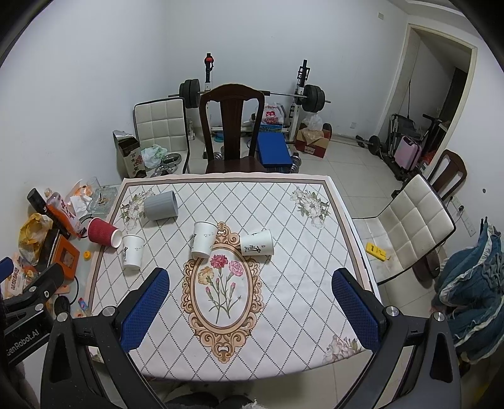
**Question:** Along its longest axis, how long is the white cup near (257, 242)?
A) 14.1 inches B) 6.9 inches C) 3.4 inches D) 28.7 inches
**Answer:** C) 3.4 inches

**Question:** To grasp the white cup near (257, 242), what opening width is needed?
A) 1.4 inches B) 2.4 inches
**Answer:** B) 2.4 inches

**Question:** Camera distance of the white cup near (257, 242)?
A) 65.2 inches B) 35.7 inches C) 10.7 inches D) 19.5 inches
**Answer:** D) 19.5 inches

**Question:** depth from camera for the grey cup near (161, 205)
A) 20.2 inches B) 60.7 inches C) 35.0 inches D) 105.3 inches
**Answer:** A) 20.2 inches

